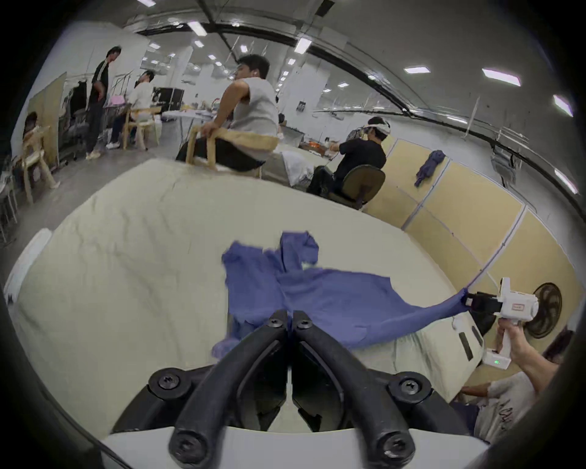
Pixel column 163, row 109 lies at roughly 344.0 centimetres from the camera.
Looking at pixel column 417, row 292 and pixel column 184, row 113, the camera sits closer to pixel column 417, row 292.
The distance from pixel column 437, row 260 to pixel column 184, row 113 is 254.9 centimetres.
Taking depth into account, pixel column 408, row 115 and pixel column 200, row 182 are 817.3 centimetres apart.
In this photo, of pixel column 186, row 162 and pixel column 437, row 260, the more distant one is pixel column 437, row 260.
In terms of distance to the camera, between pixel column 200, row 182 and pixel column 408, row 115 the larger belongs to pixel column 408, row 115.
